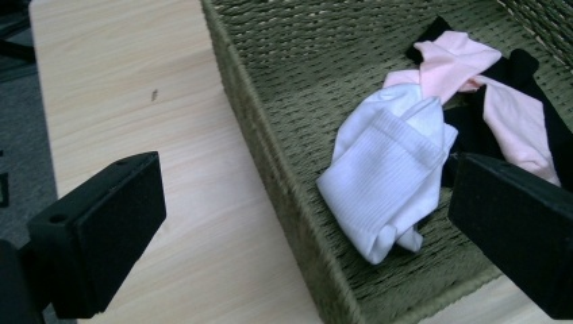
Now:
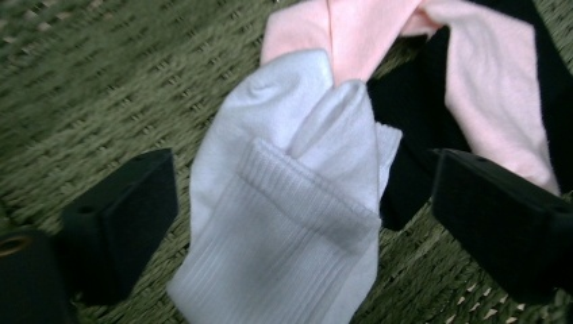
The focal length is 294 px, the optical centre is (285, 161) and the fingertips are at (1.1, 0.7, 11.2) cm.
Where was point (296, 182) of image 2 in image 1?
[404, 127]
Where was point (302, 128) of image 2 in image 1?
[406, 112]
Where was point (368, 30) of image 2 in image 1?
[441, 85]
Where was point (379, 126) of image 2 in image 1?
[445, 124]
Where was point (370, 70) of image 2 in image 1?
[443, 100]
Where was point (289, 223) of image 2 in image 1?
[397, 147]
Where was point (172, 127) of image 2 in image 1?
[329, 111]
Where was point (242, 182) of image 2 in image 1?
[373, 128]
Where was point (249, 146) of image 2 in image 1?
[379, 112]
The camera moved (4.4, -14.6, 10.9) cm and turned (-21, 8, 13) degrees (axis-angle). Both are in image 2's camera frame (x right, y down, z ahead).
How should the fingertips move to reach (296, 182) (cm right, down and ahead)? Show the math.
Match in image 1: (404, 127)
Lens distortion: small
Corrected for the turn = (404, 127) rotated by (21, -8, -13) degrees = (347, -12)
Disparity in y = -12 - 182 = -194 px
Pixels from centre = -12 - 161 = -173 px
Depth = (focal length × move down - pixels from centre × move ahead) / disparity = (294 × (-14.6) - (-173) × 10.9) / (-194) = (-4292.4 - (-1885.7)) / (-194) = -2406.7 / (-194) = 12.4 cm
Right of the camera = (x - centre x) × depth / focal length = (296 - 285) × 12.4 / 294 = 0.5 cm
Down from the camera = (y - centre y) × depth / focal length = (182 - 161) × 12.4 / 294 = 0.9 cm
Offset = (right, down, depth) - fingertips = (0.5, 0.9, 12.4) - (1.1, 0.7, 11.2) = (-0.6, 0.2, 1.2) cm
Would closing now pinch that exact spot? maybe
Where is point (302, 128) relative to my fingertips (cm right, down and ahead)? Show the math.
Match in image 1: (406, 112)
Lens distortion: small
Corrected for the turn = (406, 112) rotated by (21, -8, -13) degrees = (347, -32)
Disparity in y = -32 - 128 = -160 px
Pixels from centre = -32 - 161 = -193 px
Depth = (focal length × move down - pixels from centre × move ahead) / disparity = (294 × (-14.6) - (-193) × 10.9) / (-160) = (-4292.4 - (-2103.7)) / (-160) = -2188.7 / (-160) = 13.7 cm
Right of the camera = (x - centre x) × depth / focal length = (302 - 285) × 13.7 / 294 = 0.8 cm
Down from the camera = (y - centre y) × depth / focal length = (128 - 161) × 13.7 / 294 = -1.5 cm
Offset = (right, down, depth) - fingertips = (0.8, -1.5, 13.7) - (1.1, 0.7, 11.2) = (-0.3, -2.2, 2.5) cm
Would closing now pinch that exact spot? no
